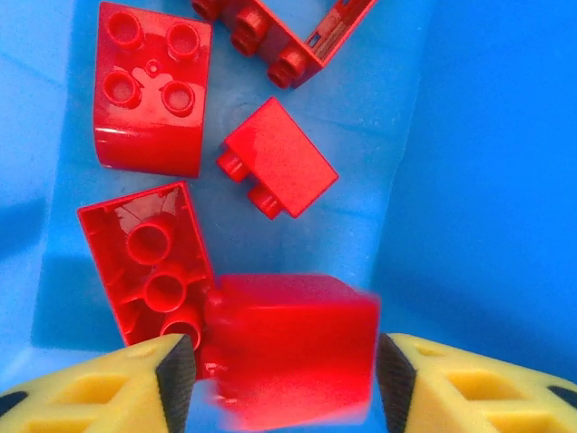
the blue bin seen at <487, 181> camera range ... 10 centimetres.
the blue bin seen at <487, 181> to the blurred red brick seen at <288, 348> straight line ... 7 centimetres.
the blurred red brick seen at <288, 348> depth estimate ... 9 centimetres.
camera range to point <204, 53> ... 10 centimetres.
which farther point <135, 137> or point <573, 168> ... Point <135, 137>.
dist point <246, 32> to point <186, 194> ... 5 centimetres.
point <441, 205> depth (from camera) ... 12 centimetres.
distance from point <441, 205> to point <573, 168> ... 4 centimetres.
